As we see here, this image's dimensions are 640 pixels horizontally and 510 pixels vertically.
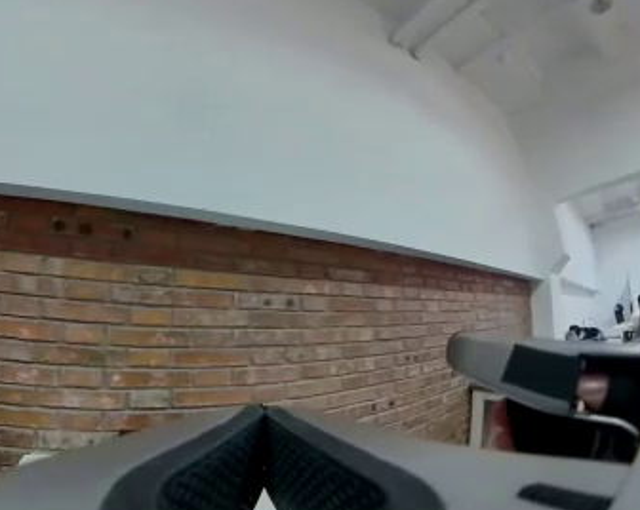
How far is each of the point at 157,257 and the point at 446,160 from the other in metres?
1.58

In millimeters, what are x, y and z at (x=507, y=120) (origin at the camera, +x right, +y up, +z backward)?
(2109, 1461, -2866)

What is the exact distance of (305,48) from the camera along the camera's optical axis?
114.8cm

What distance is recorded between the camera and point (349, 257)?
1188mm

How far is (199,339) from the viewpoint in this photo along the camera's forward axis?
771 millimetres

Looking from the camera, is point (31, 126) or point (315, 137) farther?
point (315, 137)

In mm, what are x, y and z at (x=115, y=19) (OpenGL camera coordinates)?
(-648, 821, -662)

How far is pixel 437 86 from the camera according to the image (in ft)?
6.13

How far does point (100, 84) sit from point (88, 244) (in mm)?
475

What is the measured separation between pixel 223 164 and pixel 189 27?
1.969ft

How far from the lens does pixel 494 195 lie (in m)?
1.97

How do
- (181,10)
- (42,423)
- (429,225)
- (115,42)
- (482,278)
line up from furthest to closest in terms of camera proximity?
(482,278) → (429,225) → (181,10) → (115,42) → (42,423)

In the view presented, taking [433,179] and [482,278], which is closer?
[433,179]

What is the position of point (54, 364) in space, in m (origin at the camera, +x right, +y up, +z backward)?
(-0.675, -0.288, -0.520)

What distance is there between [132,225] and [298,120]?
0.68 metres

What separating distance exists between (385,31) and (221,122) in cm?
157.8

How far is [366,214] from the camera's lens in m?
1.09

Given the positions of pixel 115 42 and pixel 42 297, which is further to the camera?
pixel 115 42

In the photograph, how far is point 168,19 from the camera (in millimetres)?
782

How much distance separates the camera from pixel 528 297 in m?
2.46

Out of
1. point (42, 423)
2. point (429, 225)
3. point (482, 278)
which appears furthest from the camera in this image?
point (482, 278)

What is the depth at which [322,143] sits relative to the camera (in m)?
1.05

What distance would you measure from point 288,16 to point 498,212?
178.3 centimetres
